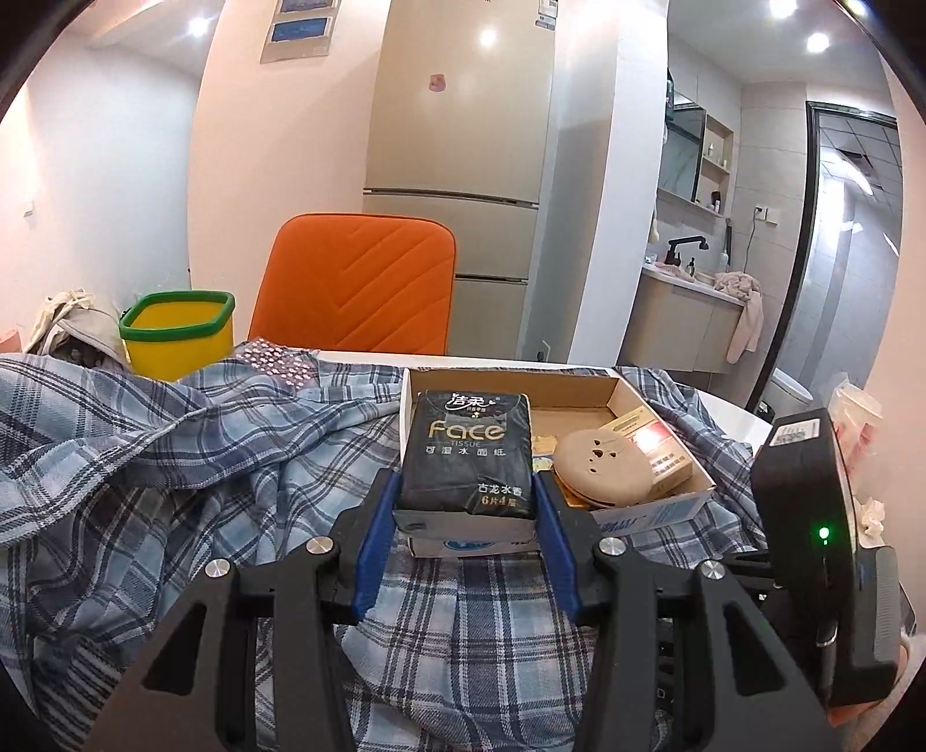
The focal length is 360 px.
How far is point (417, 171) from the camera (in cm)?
87.0
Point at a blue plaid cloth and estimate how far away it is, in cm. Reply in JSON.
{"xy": [435, 643], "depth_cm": 15.4}
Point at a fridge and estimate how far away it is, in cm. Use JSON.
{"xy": [461, 136], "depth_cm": 83.3}
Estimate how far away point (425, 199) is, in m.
0.913
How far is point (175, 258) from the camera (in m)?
2.112
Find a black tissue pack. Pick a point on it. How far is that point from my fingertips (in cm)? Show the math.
Where the fingertips would meet: pixel (460, 478), depth ≈ 13.1 cm
Black tissue pack: pixel (467, 453), depth ≈ 12.4 cm
Ahead = object depth − fingertip depth = 12.4 − 13.1 = -0.7 cm
Right of the fingertips ≈ 0.3 cm
Down from the fingertips ≈ -1.1 cm
Straight-line distance = √(ahead² + right² + down²) = √((-0.7)² + 0.3² + (-1.1)²) = 1.3 cm
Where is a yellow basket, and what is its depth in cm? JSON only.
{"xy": [178, 332], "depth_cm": 26.6}
